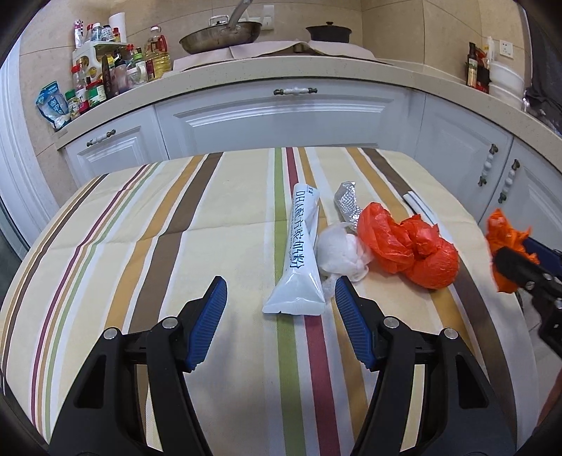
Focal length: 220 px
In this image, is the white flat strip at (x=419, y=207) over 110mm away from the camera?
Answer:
Yes.
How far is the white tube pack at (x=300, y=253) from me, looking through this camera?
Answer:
It's about 151mm away.
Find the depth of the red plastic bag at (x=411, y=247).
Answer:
Estimated at 139mm.
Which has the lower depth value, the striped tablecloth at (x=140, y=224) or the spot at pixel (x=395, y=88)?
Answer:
The striped tablecloth at (x=140, y=224) sits closer.
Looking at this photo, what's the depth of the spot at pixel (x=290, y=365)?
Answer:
I'd estimate 119mm.
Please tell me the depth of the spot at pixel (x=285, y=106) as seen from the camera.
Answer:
Roughly 532mm.
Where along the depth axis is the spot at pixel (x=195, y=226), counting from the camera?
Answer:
About 225mm.
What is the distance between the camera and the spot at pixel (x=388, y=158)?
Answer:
Depth: 337mm.
